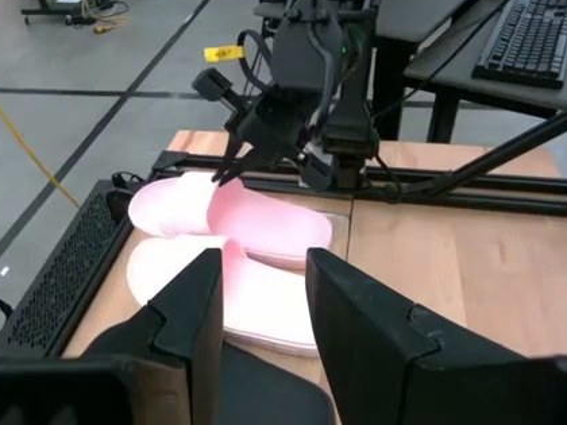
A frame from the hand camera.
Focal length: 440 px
> What's the along-axis gap between the gripper tips and the pink slide at pixel 181,207? [centimetres] A rough figure will do.
Something like 38 cm.
> Relative to where the hand is now, is the pink slide at pixel 181,207 left or right?
That's left.
